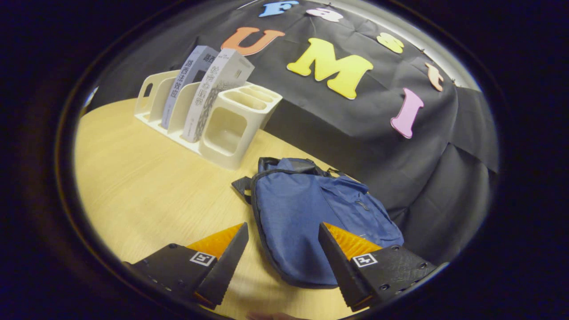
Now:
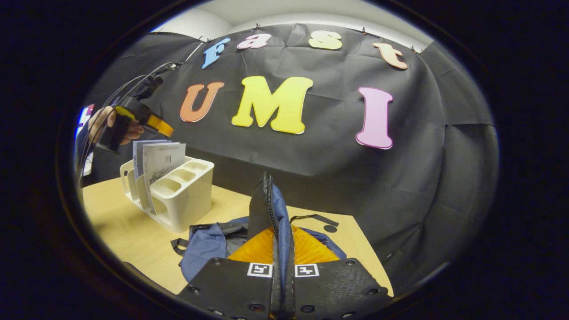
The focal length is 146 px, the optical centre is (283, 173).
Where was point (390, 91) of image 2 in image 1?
[423, 100]
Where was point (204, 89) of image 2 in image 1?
[259, 32]
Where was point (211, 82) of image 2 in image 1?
[270, 29]
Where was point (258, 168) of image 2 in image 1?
[304, 114]
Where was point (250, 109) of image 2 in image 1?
[311, 63]
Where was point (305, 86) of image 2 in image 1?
[366, 67]
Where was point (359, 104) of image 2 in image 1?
[400, 98]
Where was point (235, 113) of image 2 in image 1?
[293, 60]
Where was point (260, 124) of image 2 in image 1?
[317, 78]
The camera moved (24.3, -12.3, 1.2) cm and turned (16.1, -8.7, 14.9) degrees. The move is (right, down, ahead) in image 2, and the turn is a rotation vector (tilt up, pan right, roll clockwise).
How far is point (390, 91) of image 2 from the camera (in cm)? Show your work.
Match in image 1: (423, 100)
Lens distortion: too large to triangulate
Depth by eye ≈ 45.7 cm
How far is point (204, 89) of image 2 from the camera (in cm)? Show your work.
Match in image 1: (259, 32)
Lens distortion: too large to triangulate
Depth by eye ≈ 68.0 cm
